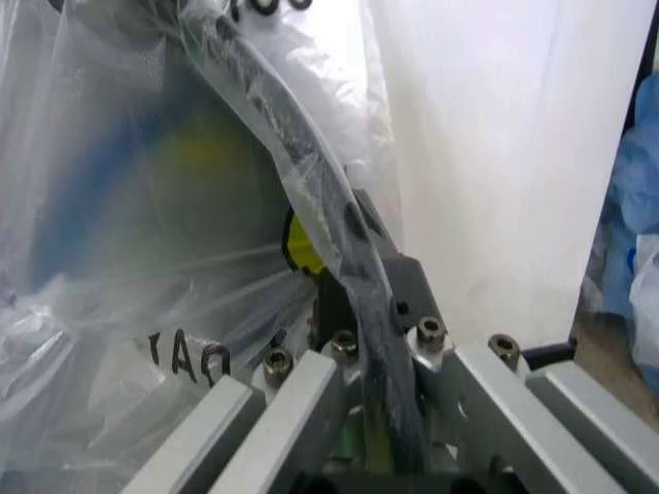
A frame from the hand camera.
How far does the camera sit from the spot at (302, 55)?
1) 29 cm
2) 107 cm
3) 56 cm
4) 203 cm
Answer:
1
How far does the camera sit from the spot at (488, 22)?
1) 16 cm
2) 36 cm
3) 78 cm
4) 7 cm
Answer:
2
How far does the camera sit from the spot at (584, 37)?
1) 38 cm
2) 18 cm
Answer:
1
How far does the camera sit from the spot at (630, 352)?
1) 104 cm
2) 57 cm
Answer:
2
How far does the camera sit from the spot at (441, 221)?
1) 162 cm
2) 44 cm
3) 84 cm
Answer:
2
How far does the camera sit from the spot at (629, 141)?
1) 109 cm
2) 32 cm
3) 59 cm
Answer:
3
